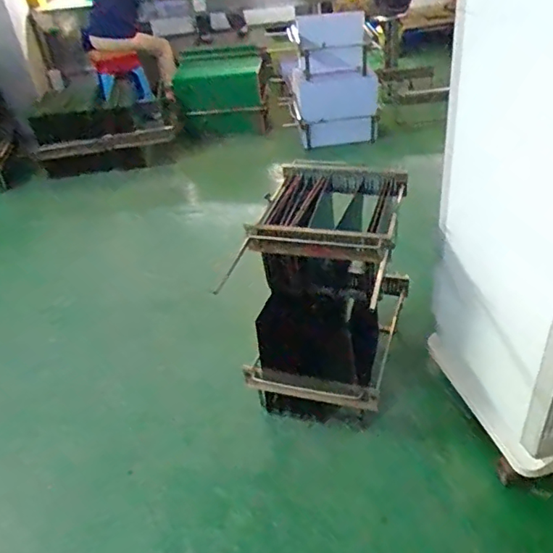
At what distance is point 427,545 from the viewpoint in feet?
4.731

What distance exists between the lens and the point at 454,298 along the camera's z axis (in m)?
1.675

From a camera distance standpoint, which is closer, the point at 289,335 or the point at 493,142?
the point at 493,142

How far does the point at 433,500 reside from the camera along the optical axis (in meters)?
1.550

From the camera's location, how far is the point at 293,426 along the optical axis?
70.52 inches

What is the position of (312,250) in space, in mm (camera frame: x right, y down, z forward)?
(107, -74, 1532)

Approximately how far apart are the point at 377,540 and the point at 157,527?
2.032 feet

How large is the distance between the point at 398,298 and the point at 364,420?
1.433ft

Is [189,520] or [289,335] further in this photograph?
[289,335]

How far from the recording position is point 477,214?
1519 mm

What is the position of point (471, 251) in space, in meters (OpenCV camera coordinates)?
(0.589, -0.074, 1.573)

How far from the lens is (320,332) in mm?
1668

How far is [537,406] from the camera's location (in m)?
1.309

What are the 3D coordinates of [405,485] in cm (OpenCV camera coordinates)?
(40.1, 64.8, 161.9)

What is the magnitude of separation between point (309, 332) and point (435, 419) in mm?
550

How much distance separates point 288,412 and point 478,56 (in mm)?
1197

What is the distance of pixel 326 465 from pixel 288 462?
0.128 meters

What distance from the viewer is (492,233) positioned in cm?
151.7

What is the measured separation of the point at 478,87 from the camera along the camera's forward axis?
4.355 ft

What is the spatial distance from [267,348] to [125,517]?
61.3cm
